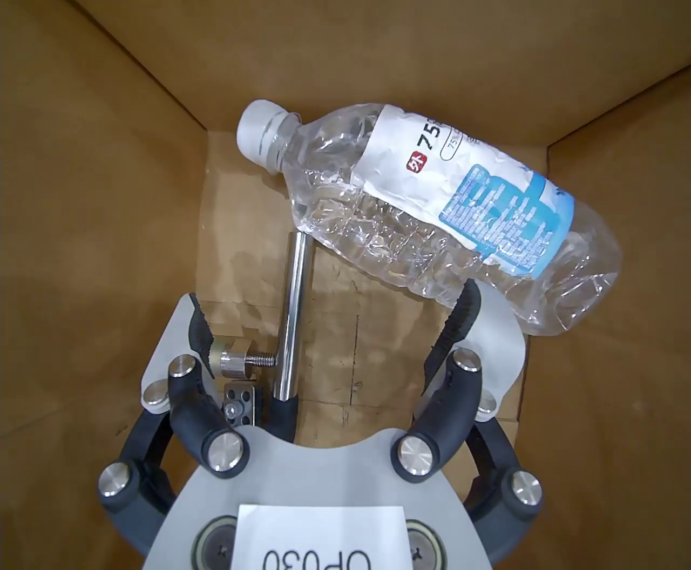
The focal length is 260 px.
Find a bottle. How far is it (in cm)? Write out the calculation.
Pixel: (346, 216)
Endpoints: (387, 282), (461, 131)
Size in the image = sqrt((461 - 387)^2 + (282 - 131)^2) = 168 px
Real size ≈ 8.1 cm
Distance from the camera = focal length * real size / size in the image = 260 * 8.1 / 168 = 12.5 cm
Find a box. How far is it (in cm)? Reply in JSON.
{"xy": [81, 162], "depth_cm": 10.2}
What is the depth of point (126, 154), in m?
0.122
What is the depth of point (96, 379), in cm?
12.7
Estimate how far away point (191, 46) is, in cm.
10.6
